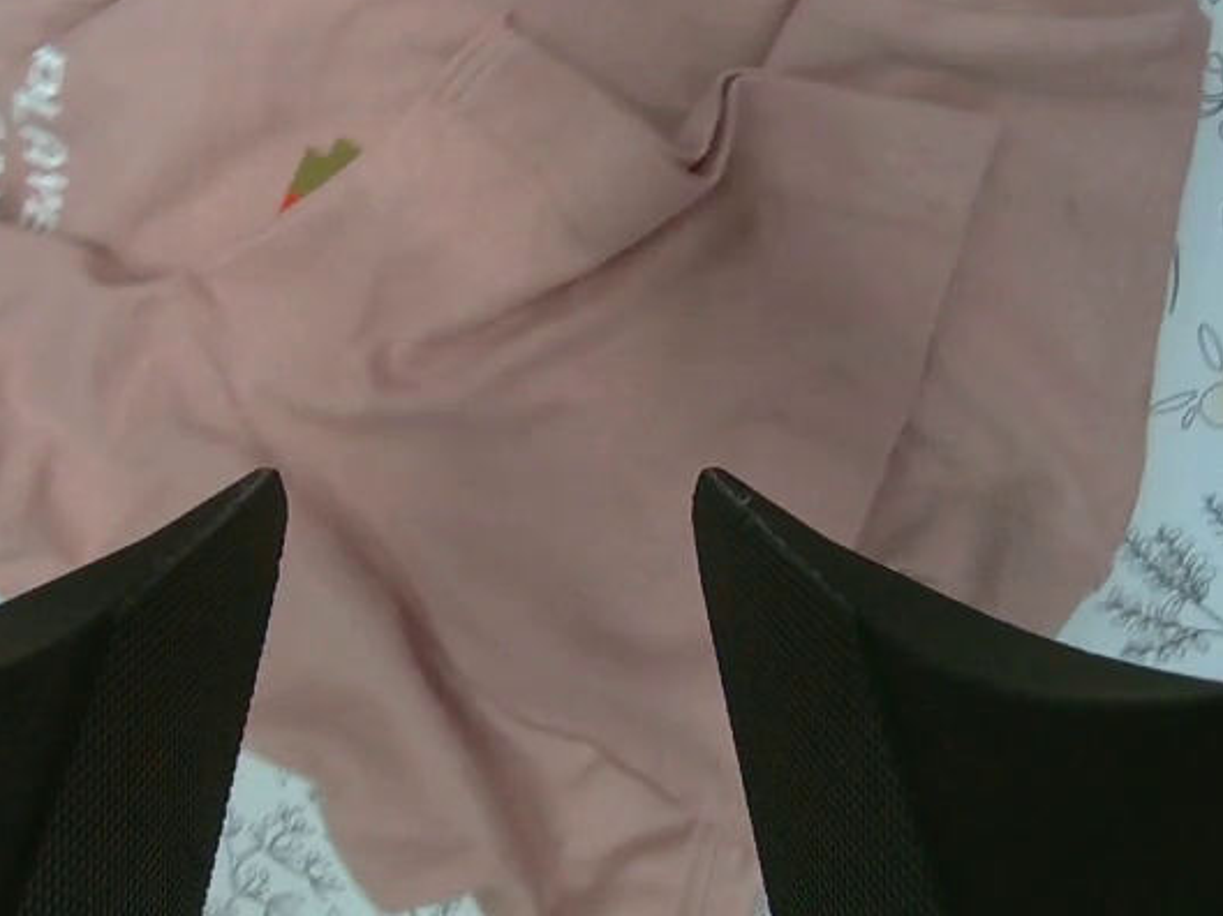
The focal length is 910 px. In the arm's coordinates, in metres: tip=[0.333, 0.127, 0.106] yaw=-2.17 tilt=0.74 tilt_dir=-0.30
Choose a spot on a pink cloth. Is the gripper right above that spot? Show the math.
Pink cloth: pixel (768, 123)
Where the gripper would land: (589, 383)
Offset right in the picture ~ 0.043 m
Offset up in the picture ~ 0.065 m
Picture right, in the arm's axes = (cos(yaw), sin(yaw)) = (cos(-2.17), sin(-2.17)) = (-0.564, -0.826)
Picture up, in the arm's axes = (-sin(yaw), cos(yaw)) = (0.826, -0.564)
Move = offset right * picture right + offset up * picture up = 0.043 * (-0.564, -0.826) + 0.065 * (0.826, -0.564) = (0.029, -0.072) m
Goal = tip + move = (0.333, 0.127) + (0.029, -0.072) = (0.362, 0.055) m
Length of the move = sqrt(0.029**2 + (-0.072)**2) = 0.078 m
Lined up (within 0.02 m)? 0.078 >= 0.02, so no
